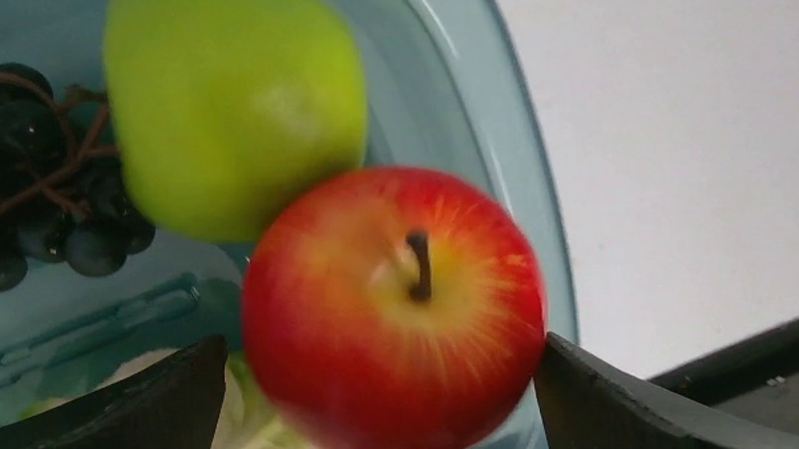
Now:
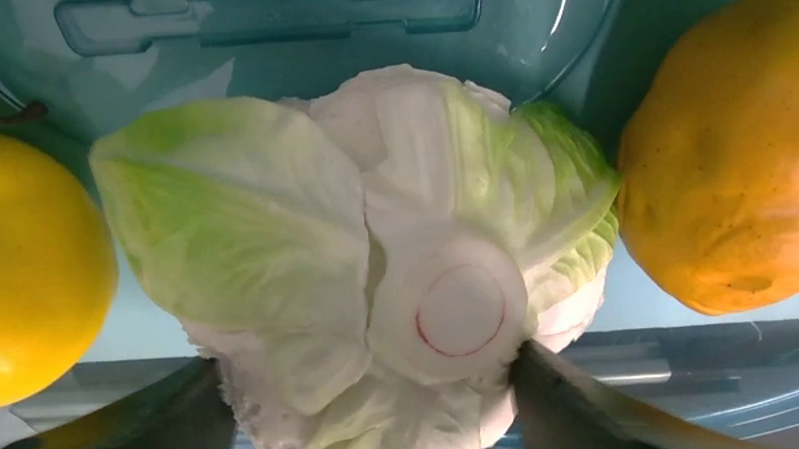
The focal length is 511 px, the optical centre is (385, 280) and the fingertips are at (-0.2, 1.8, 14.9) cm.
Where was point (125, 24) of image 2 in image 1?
[2, 370]
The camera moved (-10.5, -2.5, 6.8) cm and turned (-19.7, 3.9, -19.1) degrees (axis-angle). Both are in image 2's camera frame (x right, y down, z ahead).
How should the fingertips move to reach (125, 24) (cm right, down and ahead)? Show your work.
Match in image 1: (2, 370)
Lens distortion: small
Without the rotation = (2, 370) rotated by (19.7, -3.9, 19.1) degrees = (-52, 45)
Disparity in x = -52 - 125 = -177 px
Pixels from centre = -52 - 385 = -437 px
Depth = (focal length * move right - pixels from centre * move ahead) / disparity = (511 * (-10.5) - (-437) * 6.8) / (-177) = (-5365.5 - (-2971.6)) / (-177) = -2393.9 / (-177) = 13.5 cm
Right of the camera ≈ -7.0 cm
Down from the camera ≈ -6.8 cm
From the fingertips = (right, down, depth) - fingertips = (-7.0, -6.8, 13.5) - (-0.2, 1.8, 14.9) = (-6.8, -8.6, -1.4) cm
If I closed now, would that point be between the fingertips? no
